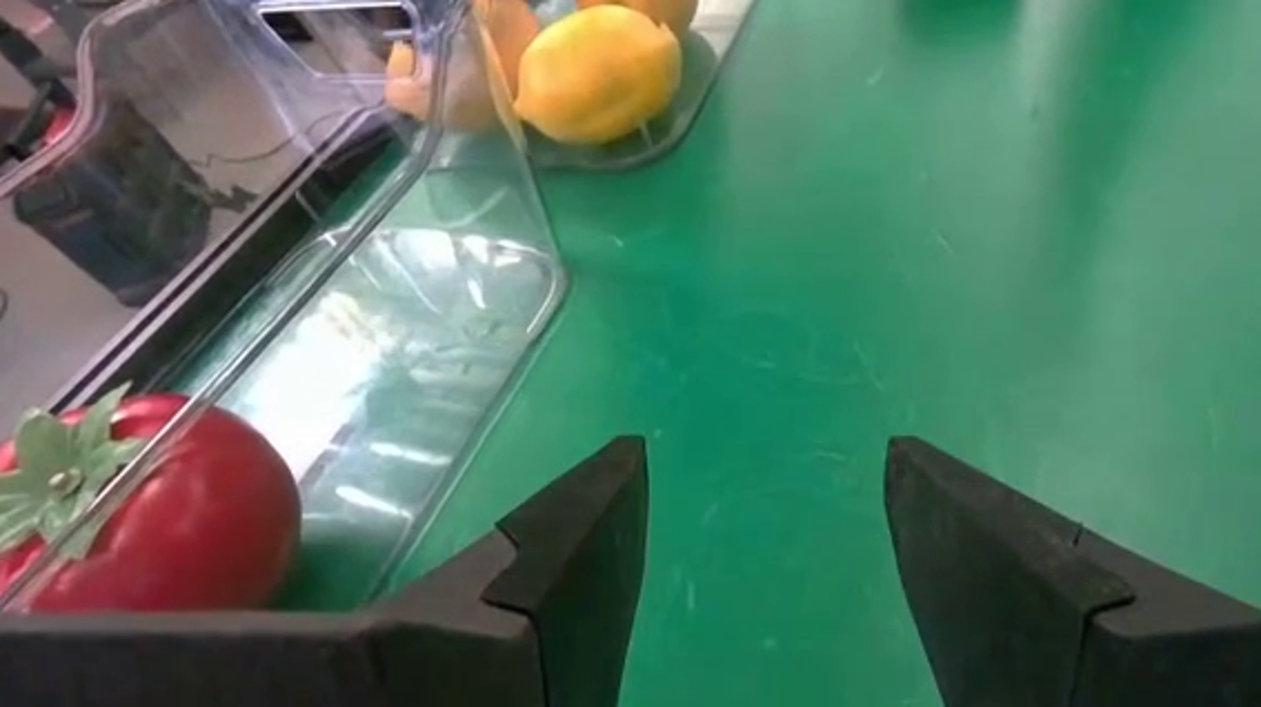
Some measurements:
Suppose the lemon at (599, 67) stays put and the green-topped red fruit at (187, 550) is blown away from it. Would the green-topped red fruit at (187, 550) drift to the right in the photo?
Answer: No
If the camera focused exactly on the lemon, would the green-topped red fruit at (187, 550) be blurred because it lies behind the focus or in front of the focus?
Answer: In front of the focus
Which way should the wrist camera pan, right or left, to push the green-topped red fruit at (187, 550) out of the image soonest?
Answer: Right
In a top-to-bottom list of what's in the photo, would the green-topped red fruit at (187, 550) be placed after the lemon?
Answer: Yes
